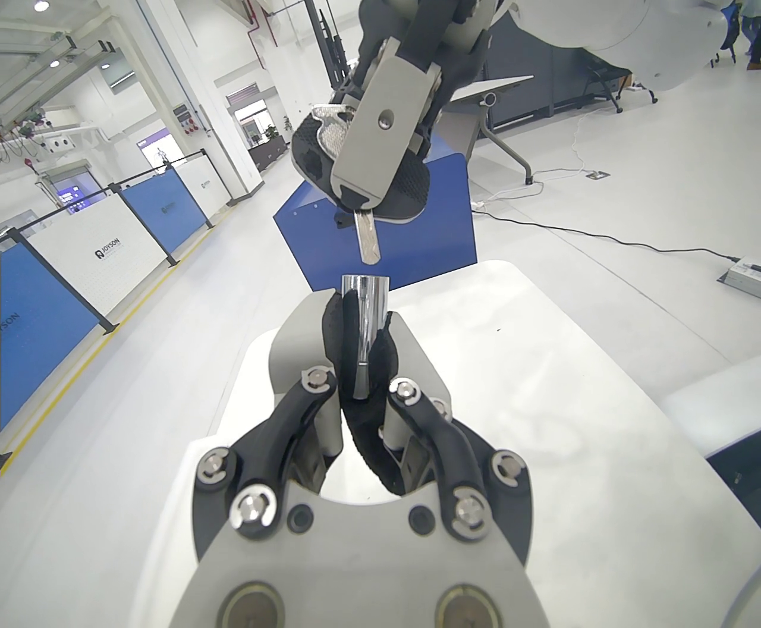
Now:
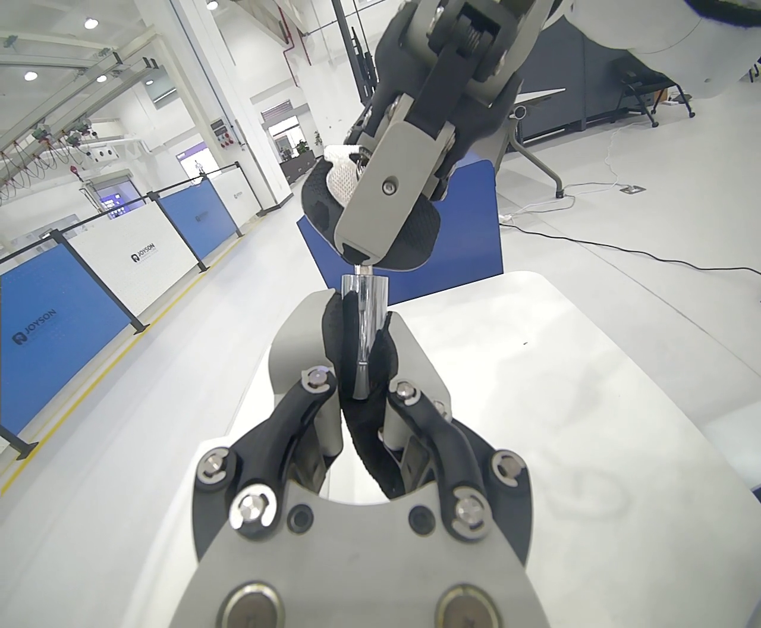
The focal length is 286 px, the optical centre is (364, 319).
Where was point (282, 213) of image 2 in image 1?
[254, 202]
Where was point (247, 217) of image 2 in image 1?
[216, 208]
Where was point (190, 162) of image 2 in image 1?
[152, 149]
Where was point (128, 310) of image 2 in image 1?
[96, 310]
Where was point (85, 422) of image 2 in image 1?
[59, 429]
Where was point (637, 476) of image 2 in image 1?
[602, 449]
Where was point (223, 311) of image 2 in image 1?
[198, 307]
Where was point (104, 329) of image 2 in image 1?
[71, 331]
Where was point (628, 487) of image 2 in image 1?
[595, 459]
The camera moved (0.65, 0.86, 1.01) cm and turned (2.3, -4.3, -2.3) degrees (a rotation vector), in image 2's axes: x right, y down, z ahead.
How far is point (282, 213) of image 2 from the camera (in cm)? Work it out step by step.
Same point in image 1: (254, 202)
Lens distortion: small
Without the rotation = (254, 202) rotated by (-2.3, 4.3, 2.3) degrees = (284, 214)
Disparity in x = 284 - 282 = 2 px, too small to triangulate
Depth ~ 556.0 cm
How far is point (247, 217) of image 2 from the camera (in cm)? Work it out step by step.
Same point in image 1: (216, 208)
Lens distortion: small
Without the rotation = (216, 208) rotated by (-2.3, 4.3, 2.3) degrees = (248, 219)
Disparity in y = 219 - 217 = 2 px, too small to triangulate
Depth ~ 563.7 cm
